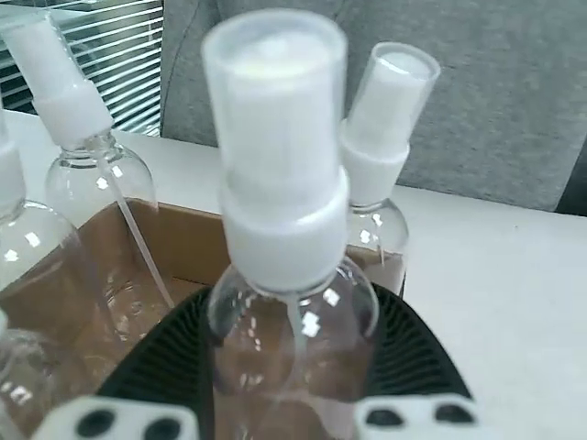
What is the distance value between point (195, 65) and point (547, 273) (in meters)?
0.345

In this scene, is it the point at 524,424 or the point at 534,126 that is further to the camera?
the point at 534,126

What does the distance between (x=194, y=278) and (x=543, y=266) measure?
9.40 inches

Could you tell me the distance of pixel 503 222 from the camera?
1.081ft

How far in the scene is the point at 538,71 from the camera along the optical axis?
0.293m

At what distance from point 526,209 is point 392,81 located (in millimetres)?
282

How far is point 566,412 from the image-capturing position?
20.5 cm

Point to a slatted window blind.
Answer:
(119, 37)

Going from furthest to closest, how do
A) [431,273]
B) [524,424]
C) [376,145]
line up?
[431,273]
[524,424]
[376,145]

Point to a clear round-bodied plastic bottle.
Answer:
(284, 229)

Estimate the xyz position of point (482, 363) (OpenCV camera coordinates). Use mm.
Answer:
(100, 79, 229)

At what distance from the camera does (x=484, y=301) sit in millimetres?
266

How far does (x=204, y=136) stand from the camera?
431 millimetres

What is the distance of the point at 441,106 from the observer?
331 mm

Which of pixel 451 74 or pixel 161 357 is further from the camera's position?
pixel 451 74

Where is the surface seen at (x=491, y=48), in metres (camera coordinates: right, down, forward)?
(0.135, -0.123, 0.297)

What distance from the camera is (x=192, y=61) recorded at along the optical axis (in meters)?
0.394

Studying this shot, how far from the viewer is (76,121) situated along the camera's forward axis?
0.152m

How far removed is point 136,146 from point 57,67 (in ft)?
0.923
